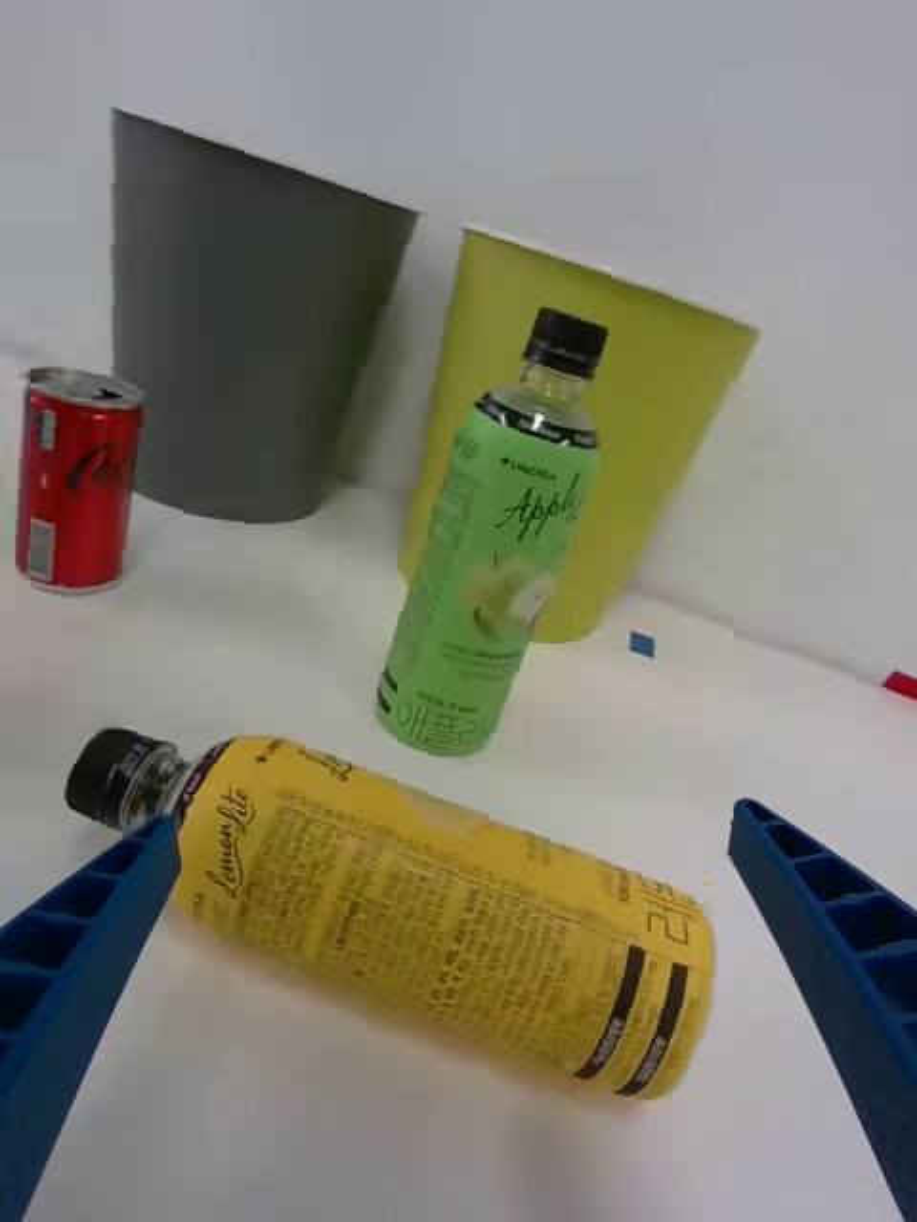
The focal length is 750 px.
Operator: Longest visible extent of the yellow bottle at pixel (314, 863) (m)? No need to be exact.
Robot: 0.20
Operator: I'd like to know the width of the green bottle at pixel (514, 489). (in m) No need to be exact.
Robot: 0.06
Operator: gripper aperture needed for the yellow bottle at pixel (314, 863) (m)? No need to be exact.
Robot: 0.06
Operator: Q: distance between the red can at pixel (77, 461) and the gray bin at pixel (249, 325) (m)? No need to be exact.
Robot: 0.16
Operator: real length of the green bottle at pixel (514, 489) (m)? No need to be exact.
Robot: 0.21
